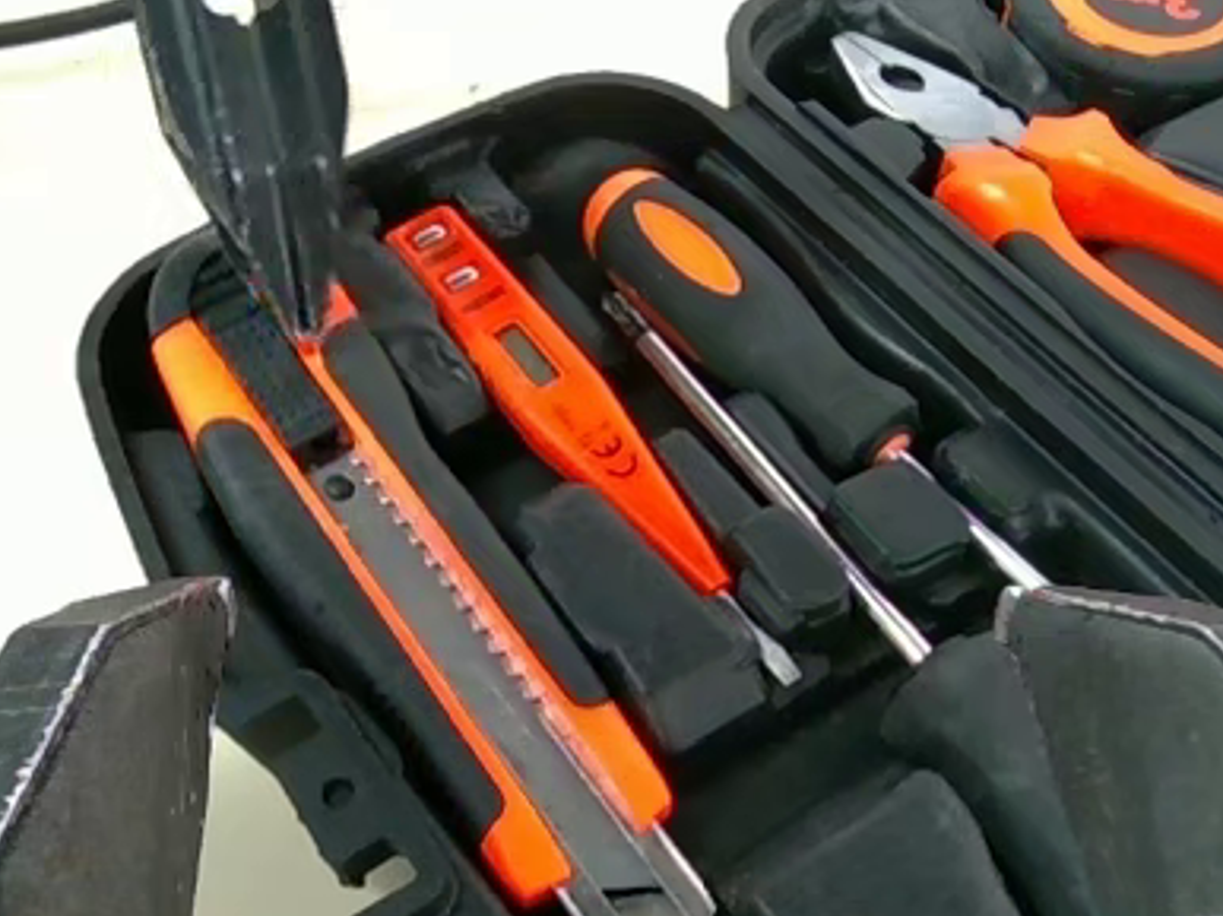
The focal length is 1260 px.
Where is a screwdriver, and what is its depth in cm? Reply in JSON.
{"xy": [666, 248], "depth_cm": 24.1}
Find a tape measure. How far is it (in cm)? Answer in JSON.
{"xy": [1145, 20], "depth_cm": 27.0}
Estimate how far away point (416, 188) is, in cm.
25.9
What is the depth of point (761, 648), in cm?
20.0
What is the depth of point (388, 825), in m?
0.18
